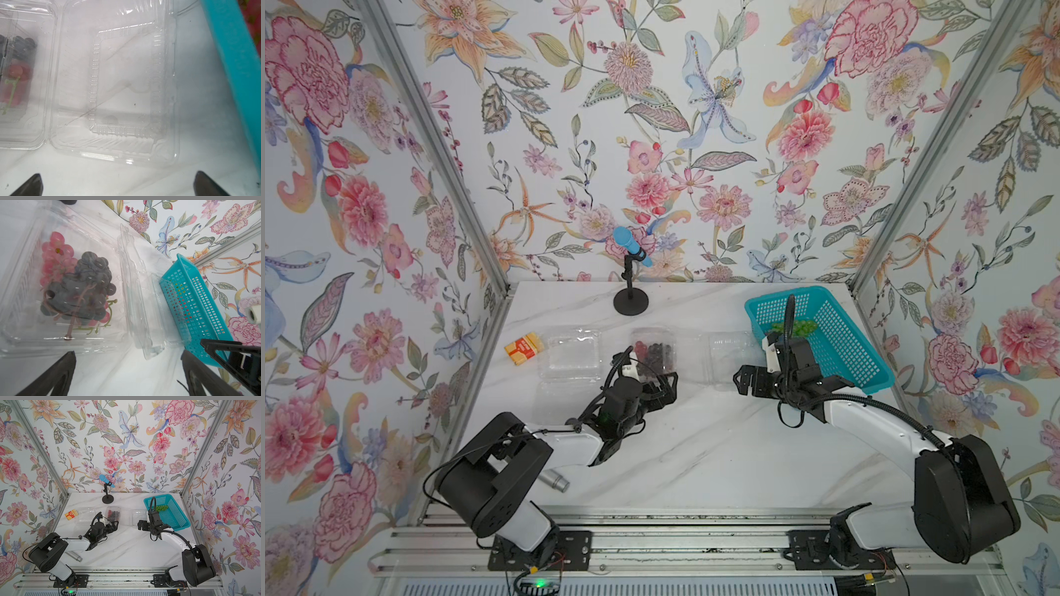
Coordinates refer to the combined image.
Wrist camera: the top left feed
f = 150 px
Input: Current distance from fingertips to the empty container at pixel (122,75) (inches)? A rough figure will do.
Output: 5
